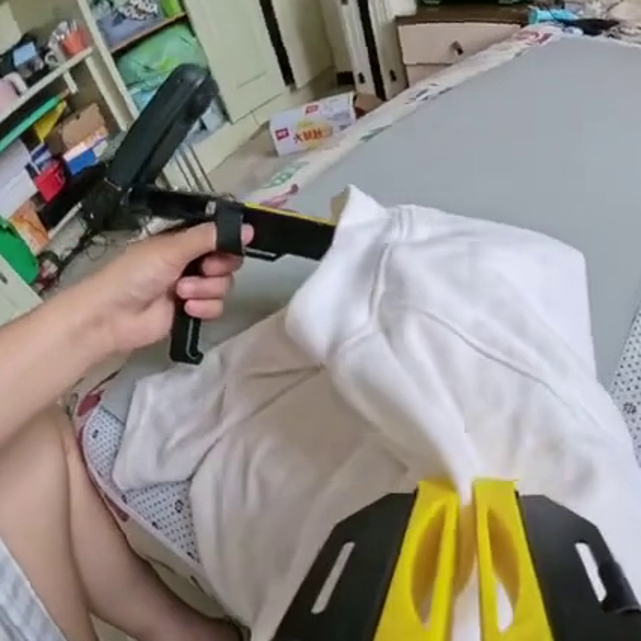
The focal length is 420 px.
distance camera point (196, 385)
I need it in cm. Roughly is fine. 38 centimetres
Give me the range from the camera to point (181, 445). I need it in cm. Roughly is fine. 35 centimetres
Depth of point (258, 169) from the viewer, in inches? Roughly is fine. 85 inches
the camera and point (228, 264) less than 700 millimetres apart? yes
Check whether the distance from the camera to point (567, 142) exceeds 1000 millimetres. no
